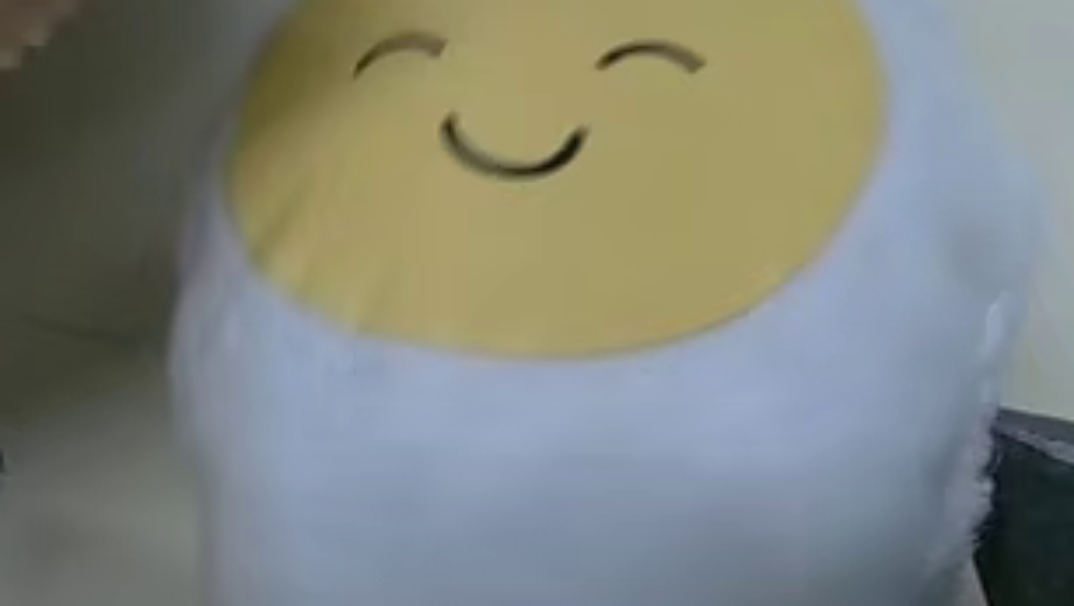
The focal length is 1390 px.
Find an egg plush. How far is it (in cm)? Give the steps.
Location: (582, 324)
Edge pixels: (195, 449), (970, 538)
Size in pixels = sqrt((970 - 195)^2 + (538 - 449)^2) = 780 px
True size: about 5.3 cm
Distance from the camera = focal length * true size / size in pixels = 1390 * 5.3 / 780 = 9.4 cm
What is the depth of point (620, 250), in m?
0.093
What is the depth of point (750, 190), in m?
0.099
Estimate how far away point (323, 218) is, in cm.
9.8
